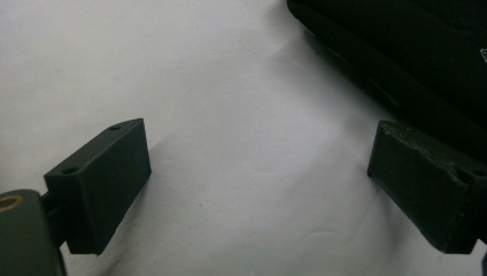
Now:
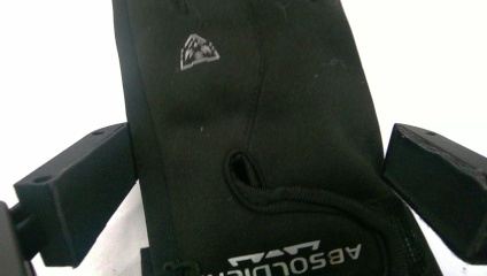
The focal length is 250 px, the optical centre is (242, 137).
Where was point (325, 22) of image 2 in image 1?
out of view
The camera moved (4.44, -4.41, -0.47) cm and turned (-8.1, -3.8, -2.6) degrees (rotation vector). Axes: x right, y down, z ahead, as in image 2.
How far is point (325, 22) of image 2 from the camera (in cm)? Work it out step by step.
Same point in image 1: out of view, so can't triangulate
Depth: about 11.2 cm
